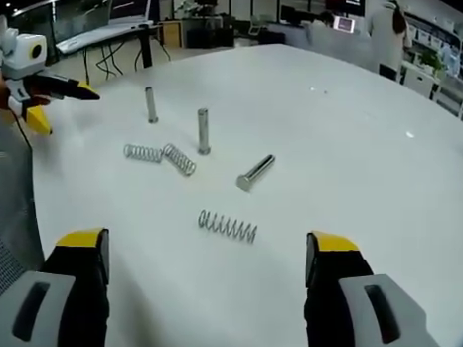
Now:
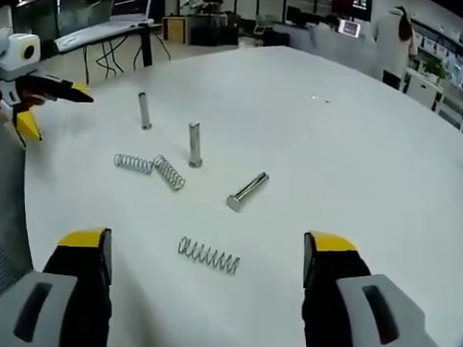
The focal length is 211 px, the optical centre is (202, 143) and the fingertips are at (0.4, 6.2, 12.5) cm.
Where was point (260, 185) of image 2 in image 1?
[268, 165]
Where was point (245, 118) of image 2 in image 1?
[248, 109]
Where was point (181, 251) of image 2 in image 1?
[201, 223]
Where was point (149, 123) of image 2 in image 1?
[155, 117]
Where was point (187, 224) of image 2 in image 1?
[200, 205]
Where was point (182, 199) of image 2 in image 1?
[193, 184]
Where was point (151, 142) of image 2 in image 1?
[158, 135]
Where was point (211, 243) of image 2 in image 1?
[229, 215]
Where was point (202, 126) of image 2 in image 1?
[209, 114]
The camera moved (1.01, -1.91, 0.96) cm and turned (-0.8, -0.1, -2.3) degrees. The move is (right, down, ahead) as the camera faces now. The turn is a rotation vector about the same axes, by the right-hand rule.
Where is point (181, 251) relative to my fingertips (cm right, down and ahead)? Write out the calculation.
Same point in image 1: (201, 223)
Lens distortion: too large to triangulate
Depth ≈ 16.8 cm
Right of the camera ≈ -1.9 cm
Down from the camera ≈ 9.5 cm
From the fingertips = (right, down, depth) − fingertips = (-1.9, 9.5, 16.8) − (0.4, 6.2, 12.5) = (-2.3, 3.3, 4.3) cm
Would the fingertips close on that exact spot? no
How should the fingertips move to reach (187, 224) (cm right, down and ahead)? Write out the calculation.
Same point in image 1: (200, 205)
Lens distortion: too large to triangulate
Depth ≈ 19.1 cm
Right of the camera ≈ -1.5 cm
Down from the camera ≈ 7.8 cm
From the fingertips = (right, down, depth) − fingertips = (-1.5, 7.8, 19.1) − (0.4, 6.2, 12.5) = (-1.9, 1.6, 6.6) cm
Would the fingertips close on that exact spot? no
